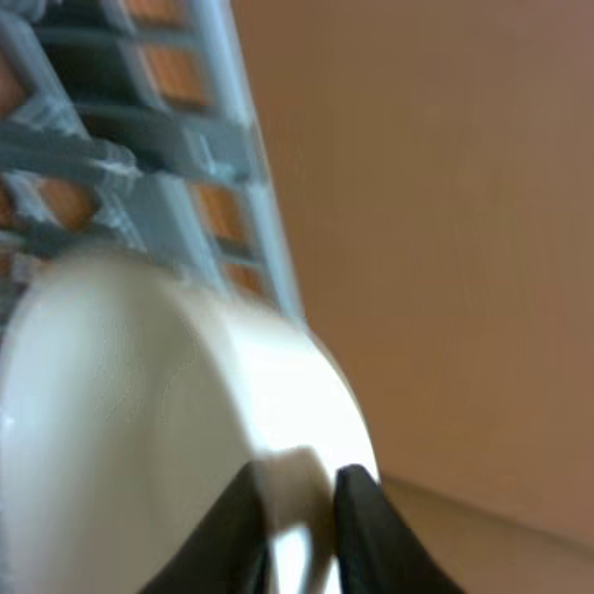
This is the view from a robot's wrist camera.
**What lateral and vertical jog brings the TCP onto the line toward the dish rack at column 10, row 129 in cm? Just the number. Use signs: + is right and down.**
[-9.5, -4.8]

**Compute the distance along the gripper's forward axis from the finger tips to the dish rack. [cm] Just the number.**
10.7

